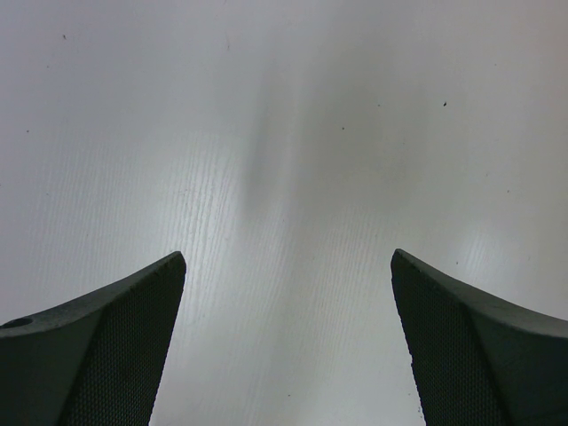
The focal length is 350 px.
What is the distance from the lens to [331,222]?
13.13 inches

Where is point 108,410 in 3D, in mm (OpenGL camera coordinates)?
(-46, -50, -88)

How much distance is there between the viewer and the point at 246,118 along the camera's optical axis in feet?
1.028

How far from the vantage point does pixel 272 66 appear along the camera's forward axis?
309 millimetres

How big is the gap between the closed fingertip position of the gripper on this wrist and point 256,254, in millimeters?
186

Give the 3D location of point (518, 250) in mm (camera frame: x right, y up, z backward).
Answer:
(236, -37, -354)

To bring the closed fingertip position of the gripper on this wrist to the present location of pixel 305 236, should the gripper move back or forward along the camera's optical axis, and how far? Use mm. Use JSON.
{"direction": "forward", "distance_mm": 184}

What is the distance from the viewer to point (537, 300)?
14.31 inches

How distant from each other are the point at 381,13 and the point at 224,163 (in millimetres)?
195

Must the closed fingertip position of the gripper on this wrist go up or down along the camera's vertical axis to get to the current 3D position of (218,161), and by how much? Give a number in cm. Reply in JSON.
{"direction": "up", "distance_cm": 6.7}

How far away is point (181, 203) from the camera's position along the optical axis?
32.0 centimetres

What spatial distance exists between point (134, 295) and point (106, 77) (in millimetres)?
269

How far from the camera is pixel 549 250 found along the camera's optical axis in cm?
35.7

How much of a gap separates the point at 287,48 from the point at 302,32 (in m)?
0.019

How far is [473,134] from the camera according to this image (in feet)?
1.090

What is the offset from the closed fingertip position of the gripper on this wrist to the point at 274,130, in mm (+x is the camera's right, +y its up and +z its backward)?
(-11, 95, -168)

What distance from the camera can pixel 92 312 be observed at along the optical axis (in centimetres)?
8.3

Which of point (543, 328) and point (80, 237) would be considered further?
point (80, 237)

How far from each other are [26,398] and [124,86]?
29.5 centimetres

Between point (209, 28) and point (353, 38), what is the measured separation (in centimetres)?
12.8

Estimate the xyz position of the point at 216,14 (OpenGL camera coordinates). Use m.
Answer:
(-0.062, 0.174, -0.299)

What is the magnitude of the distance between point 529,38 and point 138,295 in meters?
0.398

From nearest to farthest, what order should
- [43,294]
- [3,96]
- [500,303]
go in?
[500,303] < [3,96] < [43,294]

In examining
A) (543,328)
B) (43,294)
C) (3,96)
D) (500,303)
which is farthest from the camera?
(43,294)

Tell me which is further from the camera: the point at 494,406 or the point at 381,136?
the point at 381,136

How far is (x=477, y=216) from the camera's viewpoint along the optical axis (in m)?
0.345

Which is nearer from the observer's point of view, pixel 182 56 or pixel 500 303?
pixel 500 303
